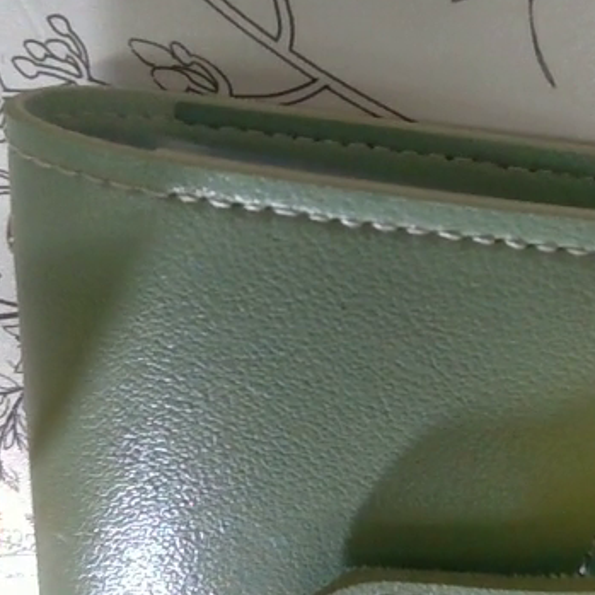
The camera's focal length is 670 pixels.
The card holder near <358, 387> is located 3.4 cm from the end effector's fingertips.
